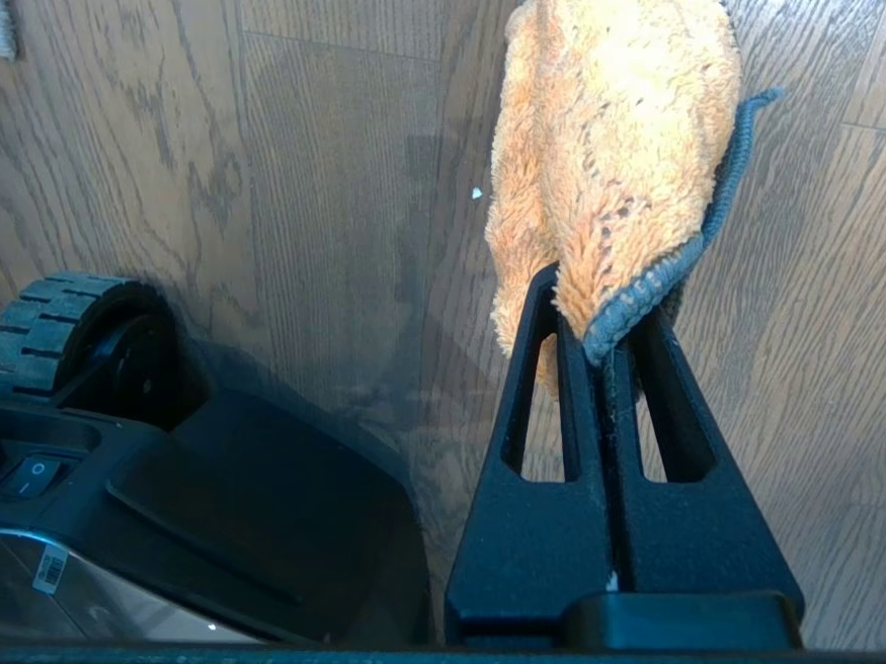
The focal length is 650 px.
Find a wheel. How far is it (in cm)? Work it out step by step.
Pixel: (70, 308)
Endpoints: (31, 283), (81, 366)
Size in pixels = √((81 - 31)² + (366 - 283)²) = 97 px
Real size ≈ 6.5 cm
Distance = focal length · real size / size in pixels = 650 · 6.5 / 97 = 43.6 cm
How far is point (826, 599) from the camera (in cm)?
60.9
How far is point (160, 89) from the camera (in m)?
0.43
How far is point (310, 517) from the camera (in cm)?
44.7
